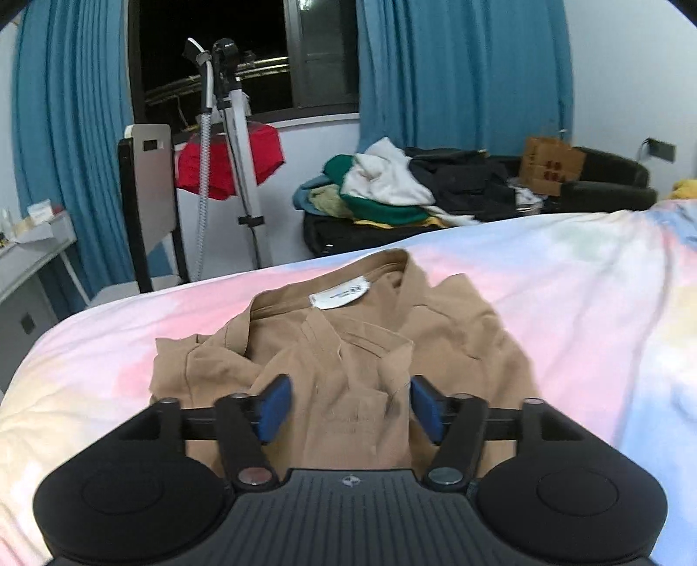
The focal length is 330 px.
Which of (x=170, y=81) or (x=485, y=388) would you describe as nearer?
(x=485, y=388)

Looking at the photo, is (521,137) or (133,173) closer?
(133,173)

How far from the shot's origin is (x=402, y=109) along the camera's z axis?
1274 millimetres

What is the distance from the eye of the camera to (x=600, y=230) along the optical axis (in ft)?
1.353

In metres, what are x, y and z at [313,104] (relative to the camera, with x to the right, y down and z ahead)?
(-0.185, -0.977, 1.380)

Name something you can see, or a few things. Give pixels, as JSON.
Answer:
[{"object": "tan shirt", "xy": [339, 340]}]

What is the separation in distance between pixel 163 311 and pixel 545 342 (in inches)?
13.95

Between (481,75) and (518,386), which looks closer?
(518,386)

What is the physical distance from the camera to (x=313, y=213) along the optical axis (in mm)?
1205

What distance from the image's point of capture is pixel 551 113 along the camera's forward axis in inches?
52.71

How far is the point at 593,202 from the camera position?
84.3 centimetres

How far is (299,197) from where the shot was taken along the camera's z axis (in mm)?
1226

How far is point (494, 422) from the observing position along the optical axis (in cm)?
8.7

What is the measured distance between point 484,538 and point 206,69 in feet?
3.536

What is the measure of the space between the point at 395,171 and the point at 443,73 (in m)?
0.744

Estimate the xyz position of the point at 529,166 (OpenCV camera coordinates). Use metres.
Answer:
(0.877, -0.668, 1.309)

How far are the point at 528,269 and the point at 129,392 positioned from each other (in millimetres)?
403

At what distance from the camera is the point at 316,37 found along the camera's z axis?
1202 millimetres
